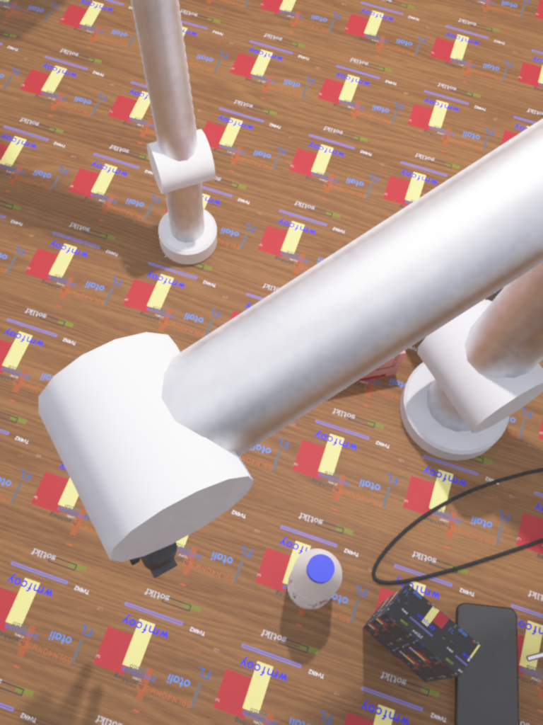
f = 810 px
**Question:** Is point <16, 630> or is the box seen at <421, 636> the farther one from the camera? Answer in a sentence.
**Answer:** Looking at point <16, 630> and the box seen at <421, 636>, the one further back is point <16, 630>.

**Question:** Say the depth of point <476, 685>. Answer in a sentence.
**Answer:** Measured from the camera, point <476, 685> is 37.9 inches away.

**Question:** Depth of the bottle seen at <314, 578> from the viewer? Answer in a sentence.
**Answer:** Along the camera's viewing axis, the bottle seen at <314, 578> is 34.5 inches out.

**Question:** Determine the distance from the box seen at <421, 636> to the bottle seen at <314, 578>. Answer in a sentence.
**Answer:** The bottle seen at <314, 578> lies at a distance from the box seen at <421, 636> of about 5.0 inches.

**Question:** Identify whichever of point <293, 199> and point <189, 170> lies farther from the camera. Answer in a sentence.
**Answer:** Of point <293, 199> and point <189, 170>, the one sitting further away is point <293, 199>.

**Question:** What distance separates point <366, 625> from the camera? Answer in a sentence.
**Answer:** The distance from the camera to point <366, 625> is 37.8 inches.

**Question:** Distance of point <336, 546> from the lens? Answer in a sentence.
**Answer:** Along the camera's viewing axis, point <336, 546> is 40.5 inches out.

